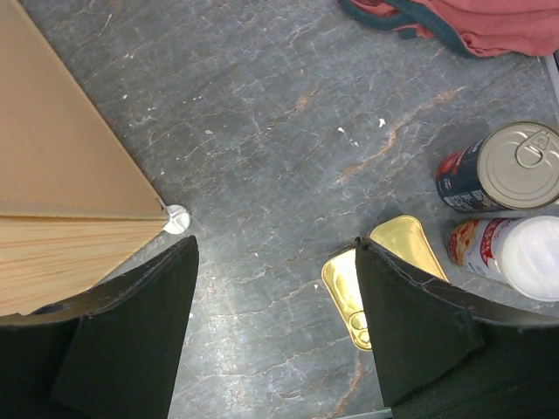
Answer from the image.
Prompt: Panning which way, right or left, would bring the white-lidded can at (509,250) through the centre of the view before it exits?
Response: right

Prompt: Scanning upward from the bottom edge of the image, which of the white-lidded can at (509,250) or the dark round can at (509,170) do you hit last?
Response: the dark round can

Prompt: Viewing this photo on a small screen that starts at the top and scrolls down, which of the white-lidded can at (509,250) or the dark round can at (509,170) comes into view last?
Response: the white-lidded can

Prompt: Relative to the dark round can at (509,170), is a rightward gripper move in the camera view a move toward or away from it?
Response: toward

